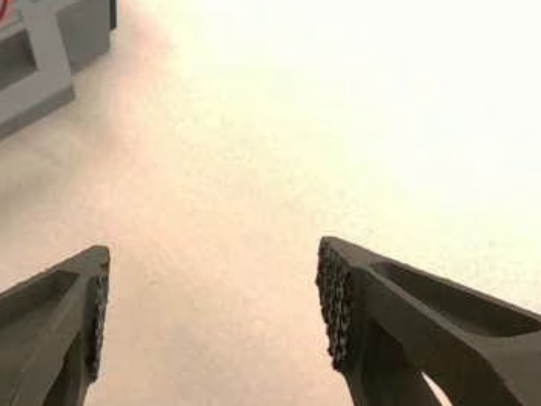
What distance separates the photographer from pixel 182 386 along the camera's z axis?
0.358 m

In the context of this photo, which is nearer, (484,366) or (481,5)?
(484,366)

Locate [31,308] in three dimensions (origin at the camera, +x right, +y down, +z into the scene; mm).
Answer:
(-37, 16, 99)

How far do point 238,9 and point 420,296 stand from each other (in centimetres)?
33.6

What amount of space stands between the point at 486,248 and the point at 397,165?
2.79 inches

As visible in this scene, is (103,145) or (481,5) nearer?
(103,145)

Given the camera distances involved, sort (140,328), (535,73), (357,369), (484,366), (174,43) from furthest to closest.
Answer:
(535,73) > (174,43) > (140,328) > (357,369) > (484,366)

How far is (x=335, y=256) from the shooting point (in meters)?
0.138

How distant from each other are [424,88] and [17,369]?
384mm

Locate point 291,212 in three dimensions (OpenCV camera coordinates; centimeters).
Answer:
(1.1, 0.5, 39.3)

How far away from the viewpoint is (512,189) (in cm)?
42.5

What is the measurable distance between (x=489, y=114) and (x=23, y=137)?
290 millimetres

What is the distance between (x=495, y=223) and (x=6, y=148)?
295 millimetres

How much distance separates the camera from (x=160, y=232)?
14.72 inches

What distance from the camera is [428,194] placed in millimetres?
413

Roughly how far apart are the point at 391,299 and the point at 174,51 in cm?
31.7

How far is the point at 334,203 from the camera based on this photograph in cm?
39.9

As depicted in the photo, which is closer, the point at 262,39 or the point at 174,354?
the point at 174,354

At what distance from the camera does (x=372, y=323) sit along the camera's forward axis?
123 millimetres

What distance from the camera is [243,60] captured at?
0.408 meters

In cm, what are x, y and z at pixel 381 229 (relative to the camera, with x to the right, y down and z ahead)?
(6.4, 1.5, 40.2)

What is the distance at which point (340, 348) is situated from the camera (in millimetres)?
139

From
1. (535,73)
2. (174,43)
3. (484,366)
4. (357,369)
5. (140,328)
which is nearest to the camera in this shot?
(484,366)
